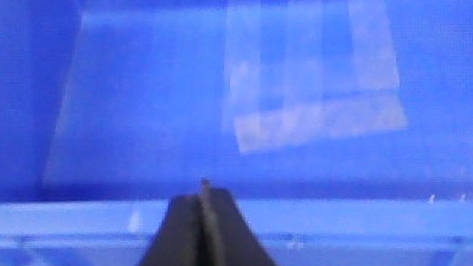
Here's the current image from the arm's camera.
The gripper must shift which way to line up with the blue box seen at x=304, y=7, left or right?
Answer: Horizontally, the blue box seen at x=304, y=7 is offset from the gripper to the right.
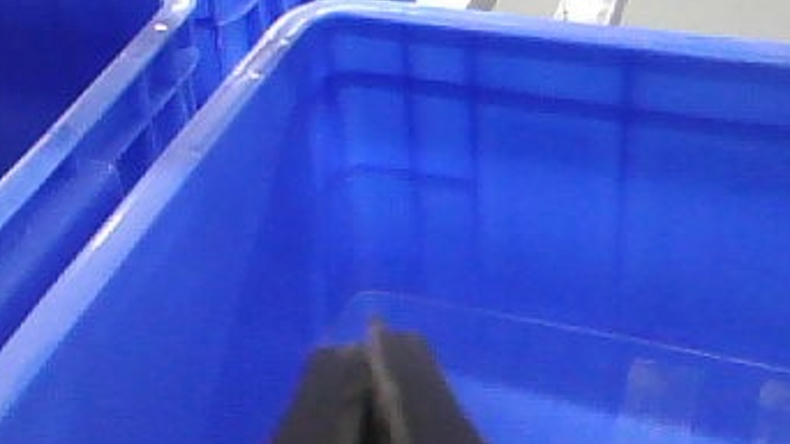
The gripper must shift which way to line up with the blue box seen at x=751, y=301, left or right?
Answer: Horizontally, the blue box seen at x=751, y=301 is offset from the gripper to the right.
